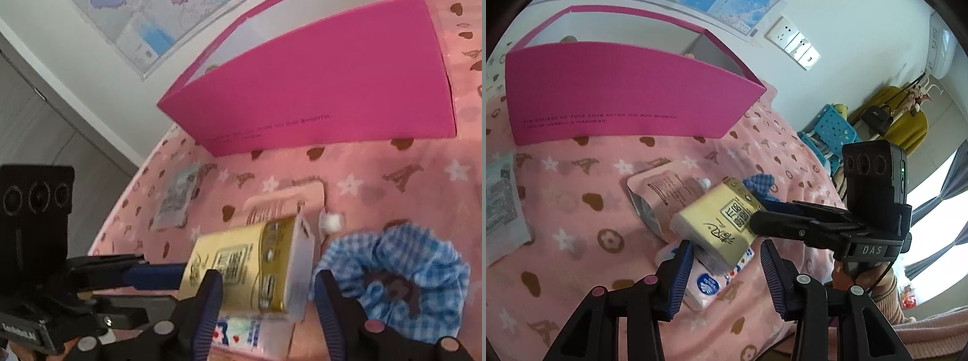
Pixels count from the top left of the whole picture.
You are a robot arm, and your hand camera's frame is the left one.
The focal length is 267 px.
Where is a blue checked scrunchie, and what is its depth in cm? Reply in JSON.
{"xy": [407, 267], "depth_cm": 10.3}
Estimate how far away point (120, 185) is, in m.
1.315
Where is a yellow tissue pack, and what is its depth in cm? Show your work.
Location: (247, 267)
Endpoints: (243, 316), (251, 224)
Apparent size = √((251 - 243)² + (316 - 224)²) = 92 px
Physical size ≈ 4.5 cm
Distance from the camera = focal length · physical size / apparent size = 267 · 4.5 / 92 = 13.1 cm
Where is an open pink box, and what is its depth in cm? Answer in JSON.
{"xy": [342, 82], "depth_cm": 15.6}
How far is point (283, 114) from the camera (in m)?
0.213
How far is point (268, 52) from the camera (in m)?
0.155
